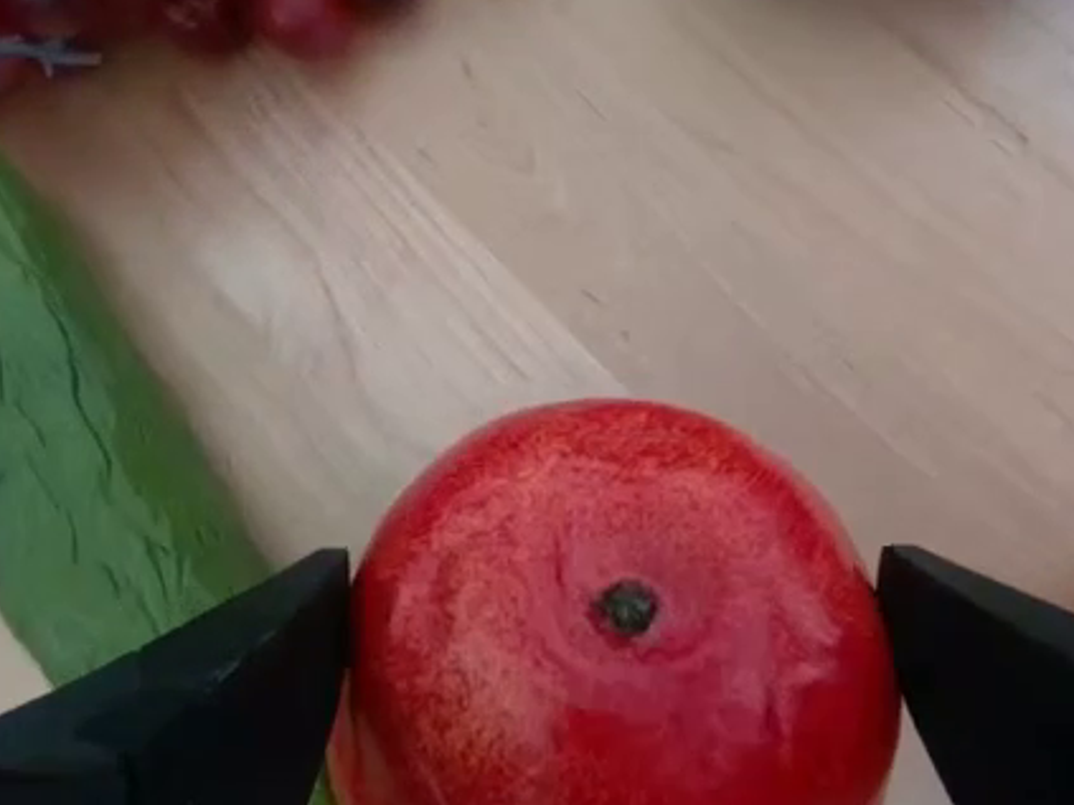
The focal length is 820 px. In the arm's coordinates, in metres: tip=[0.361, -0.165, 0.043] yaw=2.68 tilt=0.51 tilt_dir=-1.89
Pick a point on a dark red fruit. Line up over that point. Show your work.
Dark red fruit: at (288, 29)
Spot straight below the gripper: (611, 577)
Gap right in the image ≈ -0.061 m
Gap up in the image ≈ 0.106 m
Image right, in the arm's axes = (cos(yaw), sin(yaw)) = (cos(2.68), sin(2.68)) = (-0.895, 0.445)
Image up, in the arm's axes = (-sin(yaw), cos(yaw)) = (-0.445, -0.895)
Move = gap right * image right + gap up * image up = -0.061 * (-0.895, 0.445) + 0.106 * (-0.445, -0.895) = (0.007, -0.122) m
Goal = tip + move = (0.361, -0.165) + (0.007, -0.122) = (0.368, -0.287) m
Distance to move = sqrt(0.007^2 + (-0.122)^2) = 0.122 m
Lined up before moving (within 0.02 m)? 0.122 >= 0.02, so no
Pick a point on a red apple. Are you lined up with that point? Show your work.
Red apple: at (620, 717)
Spot straight below the gripper: (611, 577)
Gap right in the image ≈ 0.000 m
Gap up in the image ≈ -0.014 m
Image right, in the arm's axes = (cos(yaw), sin(yaw)) = (cos(2.68), sin(2.68)) = (-0.895, 0.445)
Image up, in the arm's axes = (-sin(yaw), cos(yaw)) = (-0.445, -0.895)
Move = gap right * image right + gap up * image up = 0.000 * (-0.895, 0.445) + (-0.014) * (-0.445, -0.895) = (0.006, 0.013) m
Goal = tip + move = (0.361, -0.165) + (0.006, 0.013) = (0.367, -0.152) m
Distance to move = sqrt(0.006^2 + 0.013^2) = 0.014 m
Lined up (within 0.02 m)? 0.014 < 0.02, so yes
